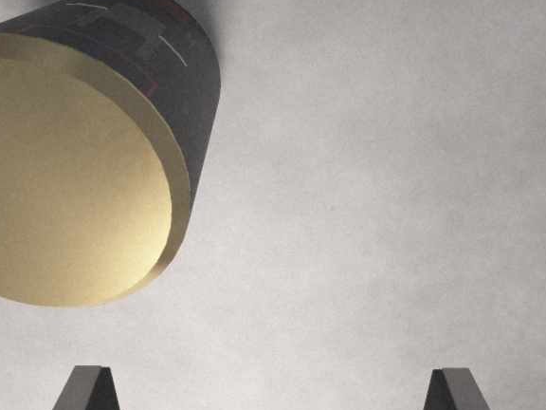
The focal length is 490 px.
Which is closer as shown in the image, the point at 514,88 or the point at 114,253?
the point at 114,253

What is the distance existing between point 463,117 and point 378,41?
5.3 centimetres

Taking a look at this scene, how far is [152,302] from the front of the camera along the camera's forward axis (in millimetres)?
273

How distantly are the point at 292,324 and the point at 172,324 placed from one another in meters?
0.068

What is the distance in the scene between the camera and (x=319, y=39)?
206mm

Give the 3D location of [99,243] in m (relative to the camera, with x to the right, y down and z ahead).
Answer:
(-0.043, 0.010, 0.122)

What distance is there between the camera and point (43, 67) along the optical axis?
3.97 inches

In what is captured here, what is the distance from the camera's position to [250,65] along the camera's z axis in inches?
8.29

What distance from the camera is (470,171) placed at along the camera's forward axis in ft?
0.778

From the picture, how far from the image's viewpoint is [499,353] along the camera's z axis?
0.297 metres

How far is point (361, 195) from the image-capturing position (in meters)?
0.243

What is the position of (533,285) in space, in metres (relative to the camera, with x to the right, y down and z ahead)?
(0.142, 0.044, 0.272)

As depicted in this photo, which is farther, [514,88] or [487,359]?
[487,359]

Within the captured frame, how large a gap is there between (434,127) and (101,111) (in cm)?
16.4

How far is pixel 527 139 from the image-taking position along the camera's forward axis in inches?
9.05

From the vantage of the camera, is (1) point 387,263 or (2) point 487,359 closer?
(1) point 387,263

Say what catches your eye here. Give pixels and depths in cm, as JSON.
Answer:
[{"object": "can", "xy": [82, 145], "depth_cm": 10.9}]

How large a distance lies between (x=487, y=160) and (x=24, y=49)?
20.3cm
